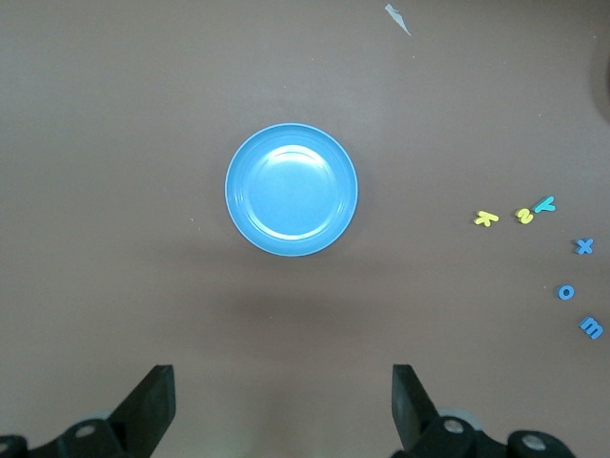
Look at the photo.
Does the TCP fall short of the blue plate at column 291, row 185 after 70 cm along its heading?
No.
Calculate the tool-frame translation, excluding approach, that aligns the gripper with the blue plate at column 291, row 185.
Left 1.6 cm, up 9.9 cm.
